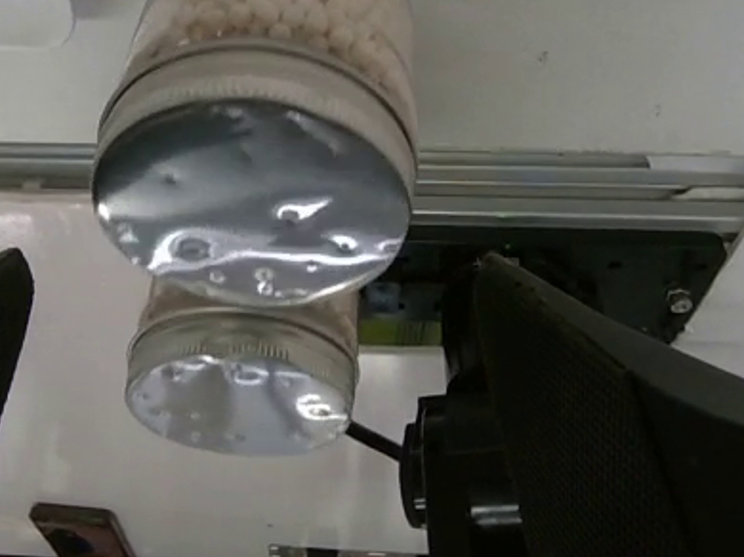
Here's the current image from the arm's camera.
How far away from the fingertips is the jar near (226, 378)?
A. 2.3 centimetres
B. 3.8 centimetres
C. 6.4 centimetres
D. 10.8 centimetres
B.

